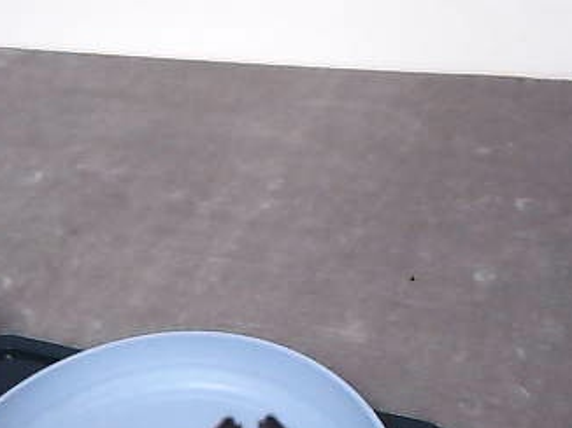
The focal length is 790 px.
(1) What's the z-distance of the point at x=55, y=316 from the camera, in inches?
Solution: 17.8 in.
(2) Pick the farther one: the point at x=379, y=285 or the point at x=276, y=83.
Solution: The point at x=276, y=83.
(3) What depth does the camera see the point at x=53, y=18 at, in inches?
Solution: 30.4 in.
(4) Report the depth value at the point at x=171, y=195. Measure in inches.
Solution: 21.8 in.
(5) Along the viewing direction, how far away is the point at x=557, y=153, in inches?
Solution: 22.6 in.
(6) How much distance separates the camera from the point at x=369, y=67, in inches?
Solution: 28.0 in.
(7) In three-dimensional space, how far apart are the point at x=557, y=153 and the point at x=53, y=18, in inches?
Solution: 19.1 in.
